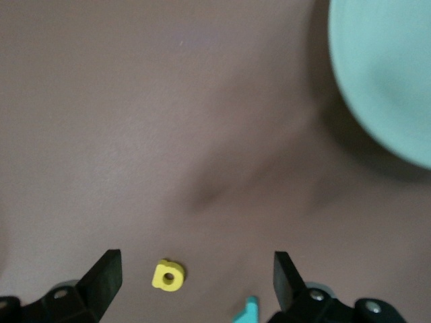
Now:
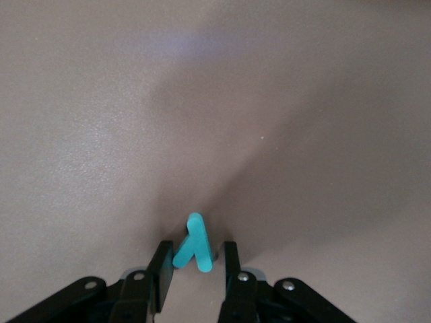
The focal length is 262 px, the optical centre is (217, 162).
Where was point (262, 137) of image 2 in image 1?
[303, 255]
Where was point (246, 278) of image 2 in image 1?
on the gripper
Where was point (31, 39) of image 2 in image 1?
[162, 184]
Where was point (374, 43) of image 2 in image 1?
[387, 205]
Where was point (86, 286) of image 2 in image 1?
on the gripper
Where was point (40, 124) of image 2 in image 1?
[159, 232]
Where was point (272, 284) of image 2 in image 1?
on the gripper
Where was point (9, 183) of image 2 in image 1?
[134, 264]
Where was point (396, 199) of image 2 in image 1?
[395, 305]
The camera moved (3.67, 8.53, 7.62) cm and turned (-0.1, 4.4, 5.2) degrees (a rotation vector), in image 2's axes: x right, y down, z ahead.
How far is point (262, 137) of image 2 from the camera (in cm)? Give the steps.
Same point in image 1: (303, 255)
Lens distortion: small
With the camera's turn undone = (303, 255) rotated by (0.1, -4.4, -5.2) degrees = (289, 245)
Parallax in y = 245 − 137 = 108 px
Pixels from centre = 245 − 162 = 83 px
Depth = (focal length × move down − pixels from centre × move ahead) ÷ parallax = (262 × 8.53 − 83 × 7.62) ÷ 108 = (2234.86 − 632.46) ÷ 108 = 1602.4 ÷ 108 = 14.8 cm
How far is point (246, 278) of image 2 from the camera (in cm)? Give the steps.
Same point in image 1: it moves with the camera, so can't triangulate
Estimated depth ≈ 11.5 cm
